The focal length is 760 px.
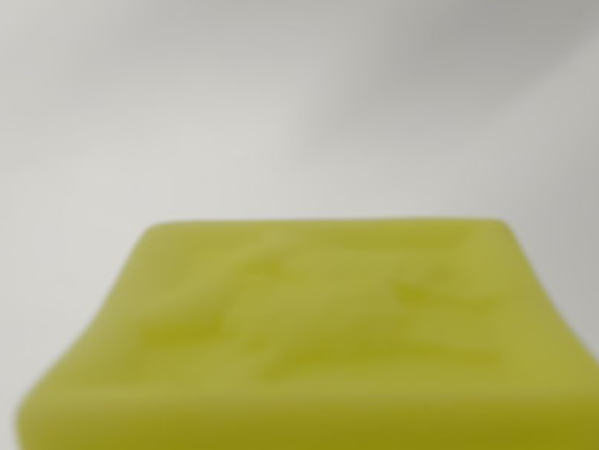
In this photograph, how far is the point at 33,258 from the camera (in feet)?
1.023

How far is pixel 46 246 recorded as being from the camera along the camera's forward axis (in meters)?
0.310

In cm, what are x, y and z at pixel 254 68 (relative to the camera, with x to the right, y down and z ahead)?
(-1.7, -5.8, 28.3)

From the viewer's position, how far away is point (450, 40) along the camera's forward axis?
0.907 ft

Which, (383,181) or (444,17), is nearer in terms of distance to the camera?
(444,17)

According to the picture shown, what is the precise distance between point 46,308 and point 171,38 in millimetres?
123

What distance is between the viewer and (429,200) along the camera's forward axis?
29.6 centimetres

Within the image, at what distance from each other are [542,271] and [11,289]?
21.4 cm

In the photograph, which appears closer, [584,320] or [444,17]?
[444,17]

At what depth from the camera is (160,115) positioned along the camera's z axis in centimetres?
29.1

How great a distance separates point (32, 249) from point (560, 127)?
211 mm

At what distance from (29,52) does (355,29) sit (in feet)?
0.394

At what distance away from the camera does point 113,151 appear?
0.972 feet

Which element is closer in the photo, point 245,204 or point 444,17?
point 444,17

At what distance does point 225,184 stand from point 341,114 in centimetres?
5.3

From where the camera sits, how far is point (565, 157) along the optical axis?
0.944ft

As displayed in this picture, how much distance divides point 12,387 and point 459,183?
0.204 meters

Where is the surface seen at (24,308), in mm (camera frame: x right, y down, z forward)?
(-112, 34, 319)

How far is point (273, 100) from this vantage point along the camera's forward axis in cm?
28.7

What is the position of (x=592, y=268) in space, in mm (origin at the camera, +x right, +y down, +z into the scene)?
(117, 17, 301)

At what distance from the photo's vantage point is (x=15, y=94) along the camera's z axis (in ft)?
0.956
